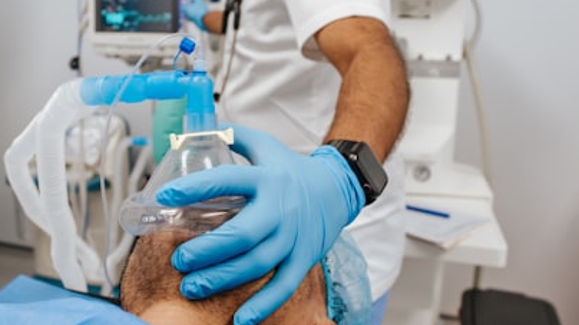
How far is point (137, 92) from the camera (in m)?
0.66
